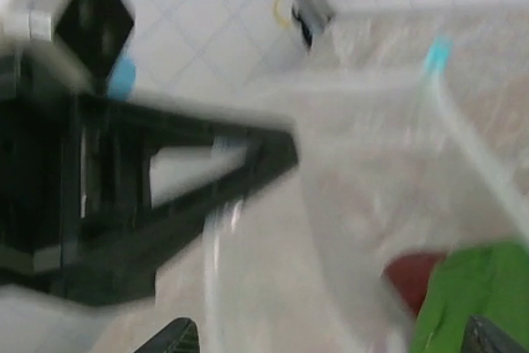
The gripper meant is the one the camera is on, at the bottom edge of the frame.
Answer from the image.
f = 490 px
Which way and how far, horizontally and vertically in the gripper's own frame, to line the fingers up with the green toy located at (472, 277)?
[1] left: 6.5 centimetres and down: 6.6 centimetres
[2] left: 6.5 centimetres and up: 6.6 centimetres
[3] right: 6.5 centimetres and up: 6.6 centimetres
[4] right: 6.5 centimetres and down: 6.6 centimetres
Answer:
4
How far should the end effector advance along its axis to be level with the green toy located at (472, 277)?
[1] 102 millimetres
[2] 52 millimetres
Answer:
1
